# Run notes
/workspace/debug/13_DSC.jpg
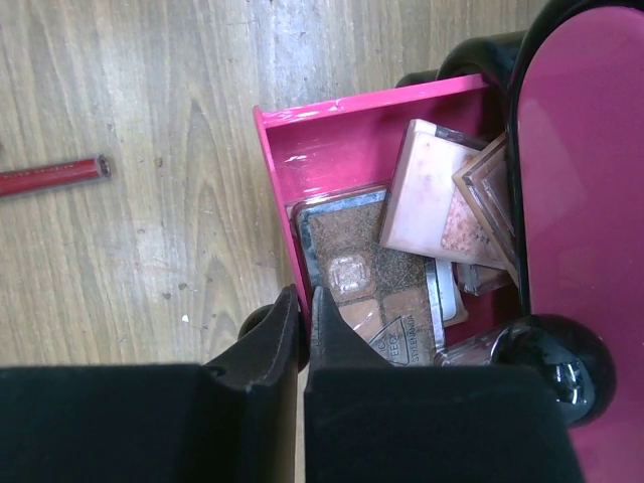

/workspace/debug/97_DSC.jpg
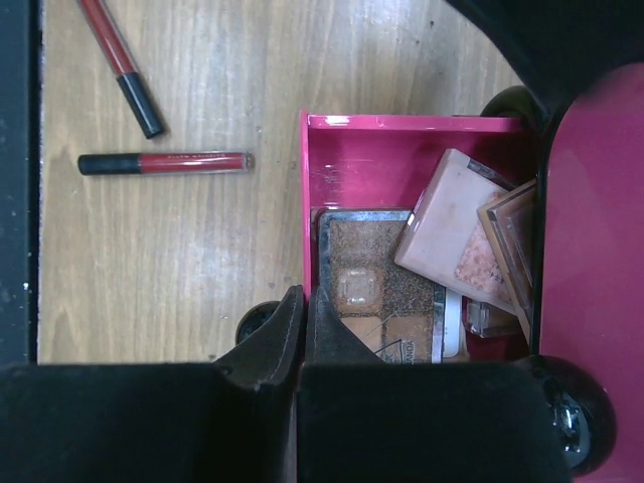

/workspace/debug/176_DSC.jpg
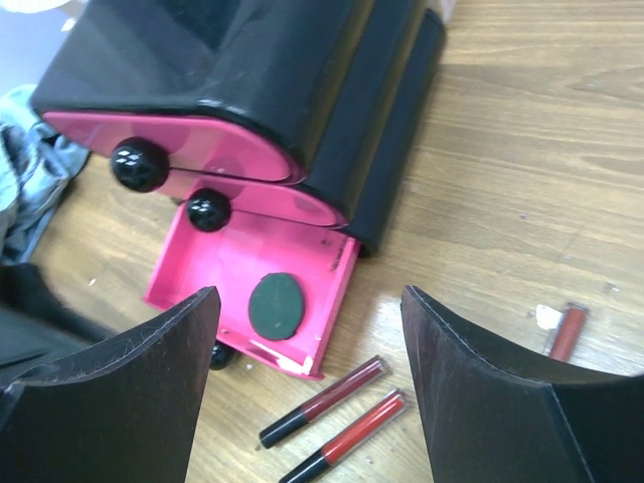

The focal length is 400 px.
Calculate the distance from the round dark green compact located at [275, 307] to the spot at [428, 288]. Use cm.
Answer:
approx. 11.5 centimetres
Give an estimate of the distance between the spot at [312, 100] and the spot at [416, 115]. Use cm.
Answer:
approx. 14.1 centimetres
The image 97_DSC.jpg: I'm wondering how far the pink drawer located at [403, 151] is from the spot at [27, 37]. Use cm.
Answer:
approx. 24.7 centimetres
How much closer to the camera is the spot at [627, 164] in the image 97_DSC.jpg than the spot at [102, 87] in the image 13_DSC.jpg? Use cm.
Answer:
11.6 centimetres
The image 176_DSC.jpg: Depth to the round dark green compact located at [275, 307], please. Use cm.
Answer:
approx. 30.4 centimetres
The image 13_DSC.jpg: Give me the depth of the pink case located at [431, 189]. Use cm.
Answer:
approx. 13.8 centimetres
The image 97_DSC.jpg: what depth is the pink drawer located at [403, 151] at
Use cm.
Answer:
approx. 15.9 centimetres
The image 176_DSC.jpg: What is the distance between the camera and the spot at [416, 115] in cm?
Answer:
approx. 29.4 centimetres
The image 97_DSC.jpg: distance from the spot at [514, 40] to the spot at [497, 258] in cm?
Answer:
approx. 8.2 centimetres
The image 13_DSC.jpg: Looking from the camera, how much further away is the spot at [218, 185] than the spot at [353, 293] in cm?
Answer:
approx. 7.9 centimetres
